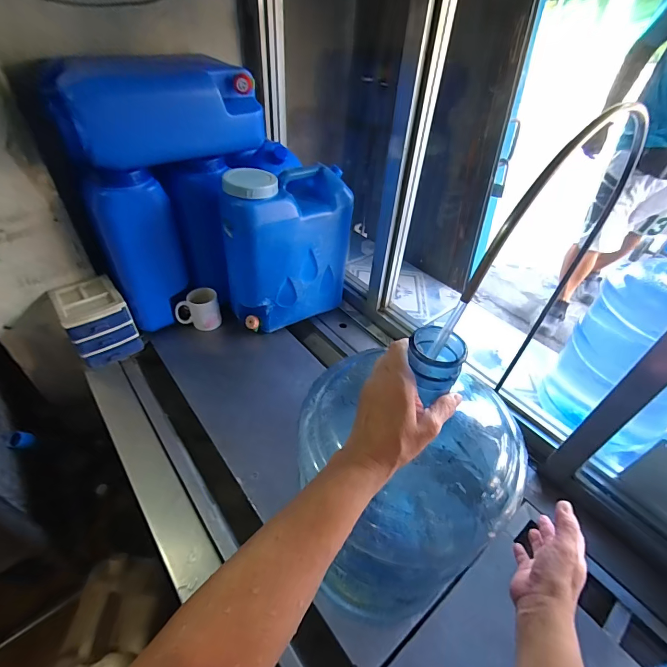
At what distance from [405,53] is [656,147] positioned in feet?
4.478

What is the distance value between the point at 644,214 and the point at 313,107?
1.560m

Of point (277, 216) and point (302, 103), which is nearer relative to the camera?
point (277, 216)

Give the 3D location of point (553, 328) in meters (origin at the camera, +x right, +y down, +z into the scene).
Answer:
(1.117, -0.023, 1.850)

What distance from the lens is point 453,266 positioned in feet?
4.223

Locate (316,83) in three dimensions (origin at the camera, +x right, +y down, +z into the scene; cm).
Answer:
(-6.3, -93.0, 135.4)

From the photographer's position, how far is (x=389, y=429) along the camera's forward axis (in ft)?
1.042

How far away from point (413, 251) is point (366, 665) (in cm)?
122.1

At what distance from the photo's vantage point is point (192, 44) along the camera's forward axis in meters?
1.012

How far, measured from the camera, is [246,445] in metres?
0.792

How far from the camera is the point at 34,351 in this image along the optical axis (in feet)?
3.137

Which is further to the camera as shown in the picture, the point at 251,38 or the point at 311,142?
the point at 311,142

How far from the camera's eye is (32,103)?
733mm

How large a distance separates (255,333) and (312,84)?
3.198 ft

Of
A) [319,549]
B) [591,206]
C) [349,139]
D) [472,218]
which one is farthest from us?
[591,206]

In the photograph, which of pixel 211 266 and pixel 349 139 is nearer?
pixel 211 266

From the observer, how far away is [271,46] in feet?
3.503

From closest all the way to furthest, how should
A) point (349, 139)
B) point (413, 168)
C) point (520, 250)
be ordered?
point (413, 168)
point (349, 139)
point (520, 250)

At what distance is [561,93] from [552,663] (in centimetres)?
202.8

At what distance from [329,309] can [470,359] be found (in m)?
0.448

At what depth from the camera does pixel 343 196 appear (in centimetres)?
93.6

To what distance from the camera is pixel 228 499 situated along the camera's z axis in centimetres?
72.0

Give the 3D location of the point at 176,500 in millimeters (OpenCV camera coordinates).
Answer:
(-311, 331, 720)
